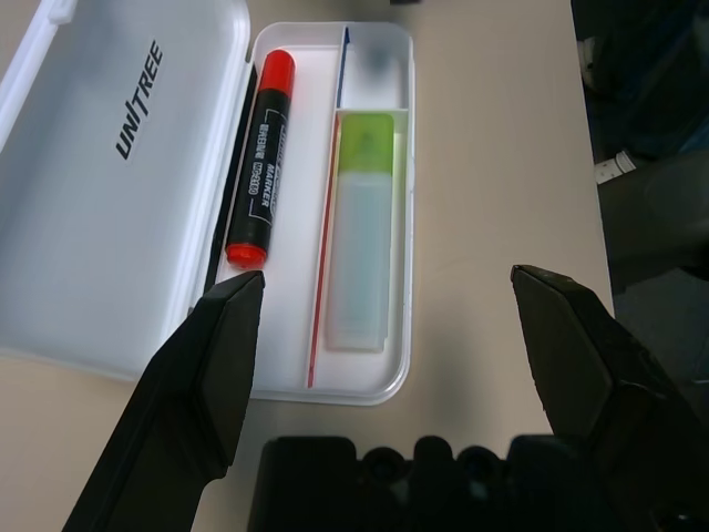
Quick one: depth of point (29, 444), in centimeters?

Roughly 16.5 cm from the viewpoint.

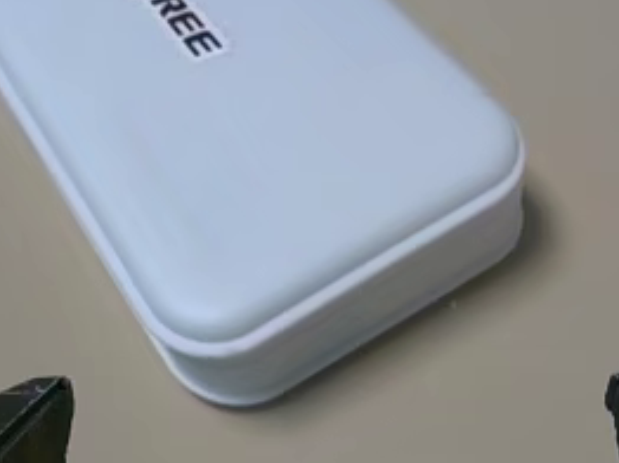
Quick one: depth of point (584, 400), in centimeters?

Roughly 18.2 cm from the viewpoint.

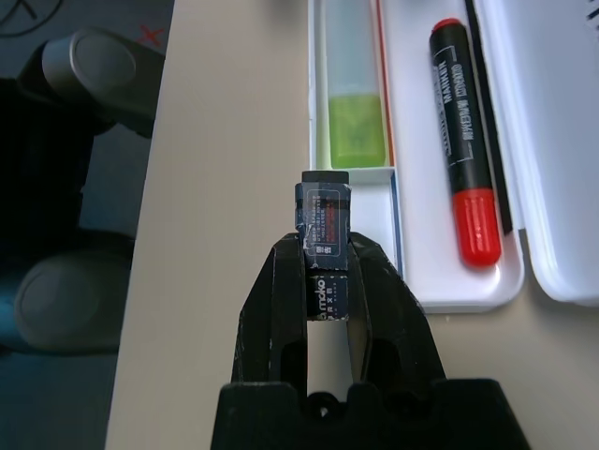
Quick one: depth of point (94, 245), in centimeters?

Roughly 34.3 cm from the viewpoint.

